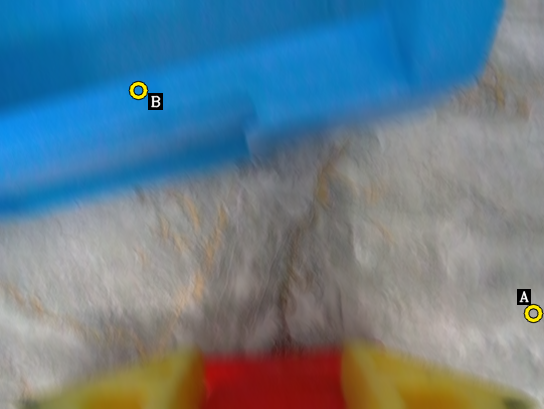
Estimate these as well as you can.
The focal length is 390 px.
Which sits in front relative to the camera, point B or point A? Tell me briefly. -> point B
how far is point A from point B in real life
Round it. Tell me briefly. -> About 13 cm, straight-line.
